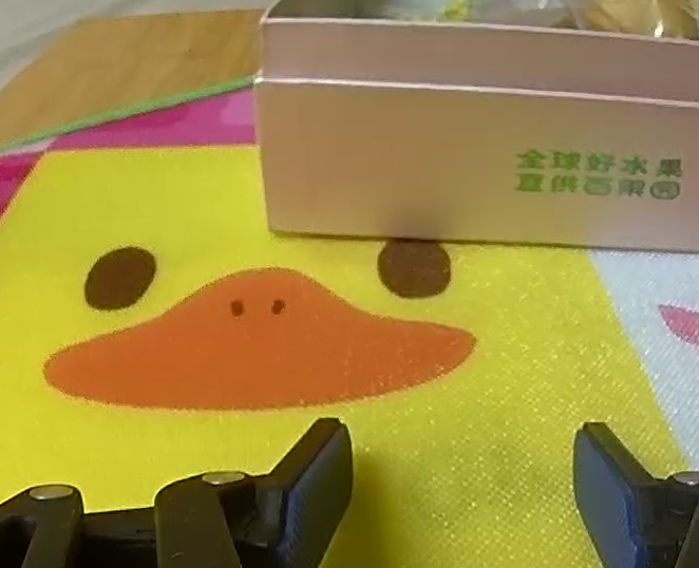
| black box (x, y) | no black box visible |
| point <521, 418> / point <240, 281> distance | 93 millimeters |
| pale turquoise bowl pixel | pale turquoise bowl not found |
